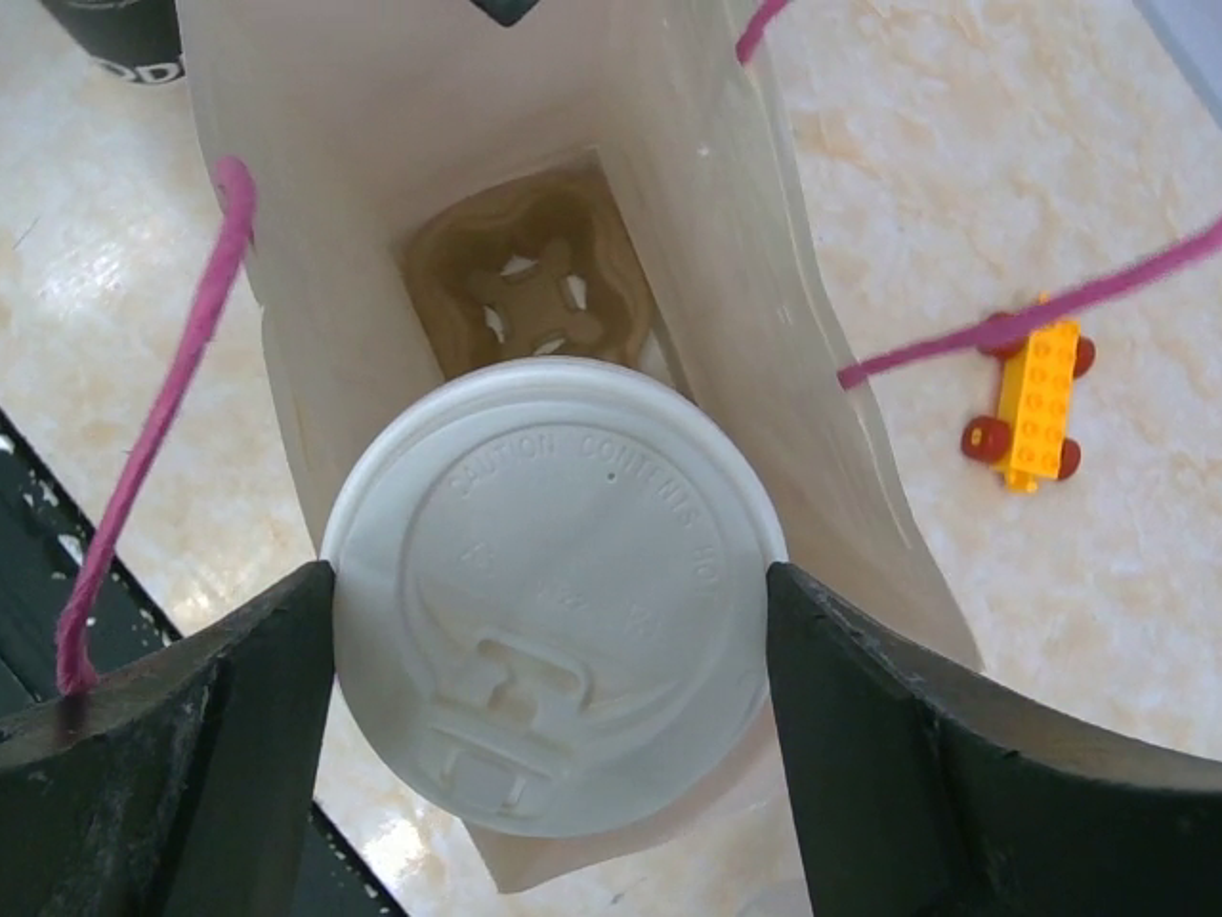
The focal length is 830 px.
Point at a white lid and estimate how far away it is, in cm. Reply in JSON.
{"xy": [556, 539], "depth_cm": 14.2}
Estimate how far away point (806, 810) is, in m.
0.121
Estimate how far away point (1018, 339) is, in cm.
48.4
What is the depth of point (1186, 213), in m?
0.541
